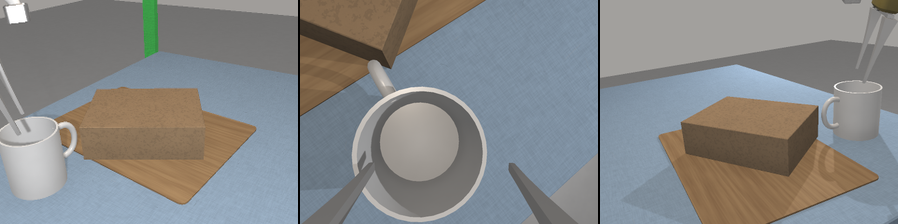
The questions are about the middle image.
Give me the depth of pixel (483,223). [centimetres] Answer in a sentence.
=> Looking through the camera, pixel (483,223) is about 25.0 centimetres away.
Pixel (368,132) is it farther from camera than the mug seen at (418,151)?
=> No.
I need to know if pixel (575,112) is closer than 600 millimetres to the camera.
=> Yes.
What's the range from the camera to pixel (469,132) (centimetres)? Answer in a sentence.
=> The z-distance from the camera to pixel (469,132) is 18.5 centimetres.
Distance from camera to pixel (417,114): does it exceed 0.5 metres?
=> No.
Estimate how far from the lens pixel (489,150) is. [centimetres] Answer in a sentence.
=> The range from the camera to pixel (489,150) is 25.5 centimetres.
